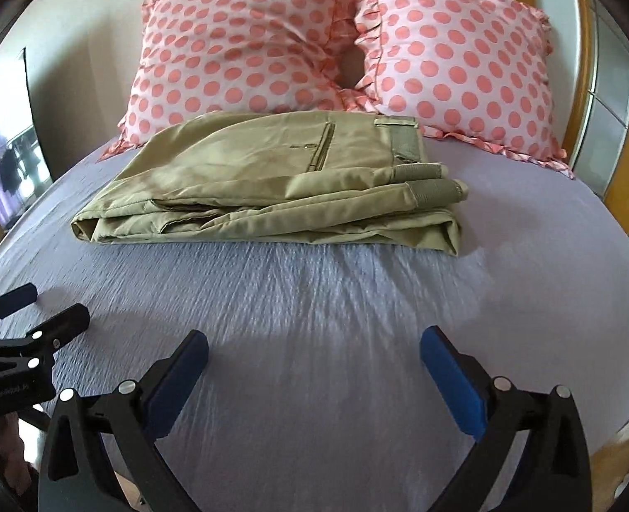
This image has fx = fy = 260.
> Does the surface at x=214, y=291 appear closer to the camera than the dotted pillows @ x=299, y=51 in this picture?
Yes
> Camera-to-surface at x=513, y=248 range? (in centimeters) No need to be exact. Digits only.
15
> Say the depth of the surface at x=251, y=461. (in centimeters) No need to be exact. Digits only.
7
